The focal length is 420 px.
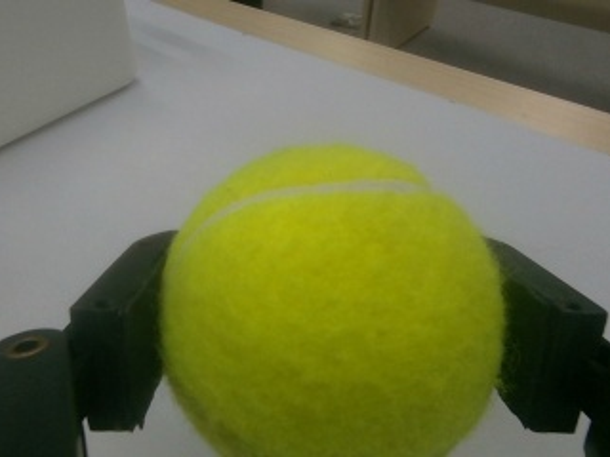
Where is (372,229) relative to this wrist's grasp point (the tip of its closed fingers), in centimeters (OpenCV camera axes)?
(0.9, -0.6, -4.5)

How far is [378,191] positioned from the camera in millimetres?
70

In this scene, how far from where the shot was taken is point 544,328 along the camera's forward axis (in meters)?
0.072

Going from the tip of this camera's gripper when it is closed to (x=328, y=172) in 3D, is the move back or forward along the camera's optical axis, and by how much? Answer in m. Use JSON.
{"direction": "back", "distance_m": 0.038}

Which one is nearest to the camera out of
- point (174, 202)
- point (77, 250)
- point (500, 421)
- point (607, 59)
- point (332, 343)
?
point (332, 343)

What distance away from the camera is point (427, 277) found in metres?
0.068

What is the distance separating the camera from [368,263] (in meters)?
0.066

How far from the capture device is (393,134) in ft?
0.916

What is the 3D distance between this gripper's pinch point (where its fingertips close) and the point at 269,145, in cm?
16.6

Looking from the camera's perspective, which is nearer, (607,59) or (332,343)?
(332,343)

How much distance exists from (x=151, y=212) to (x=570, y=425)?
202mm

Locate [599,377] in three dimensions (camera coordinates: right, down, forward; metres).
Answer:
(0.047, 0.024, 0.068)

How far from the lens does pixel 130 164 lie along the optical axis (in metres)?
0.248

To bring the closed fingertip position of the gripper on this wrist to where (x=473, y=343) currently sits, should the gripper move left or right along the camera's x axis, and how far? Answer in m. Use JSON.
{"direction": "right", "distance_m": 0.027}

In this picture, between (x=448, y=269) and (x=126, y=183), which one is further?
(x=126, y=183)

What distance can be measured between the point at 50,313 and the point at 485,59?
6.622 feet

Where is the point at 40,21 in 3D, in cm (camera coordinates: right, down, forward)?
(-15.8, -12.3, 23.6)

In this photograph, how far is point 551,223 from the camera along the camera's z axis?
0.759 feet

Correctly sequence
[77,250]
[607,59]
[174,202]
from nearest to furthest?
[77,250] < [174,202] < [607,59]

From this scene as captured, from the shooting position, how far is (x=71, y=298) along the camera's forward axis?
0.607 feet

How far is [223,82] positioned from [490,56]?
6.155 feet

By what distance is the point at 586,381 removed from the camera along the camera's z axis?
0.071 metres

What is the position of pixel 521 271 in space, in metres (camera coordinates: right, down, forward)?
(0.042, 0.008, 0.083)

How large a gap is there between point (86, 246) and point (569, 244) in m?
0.248

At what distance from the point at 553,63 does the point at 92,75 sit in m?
2.056
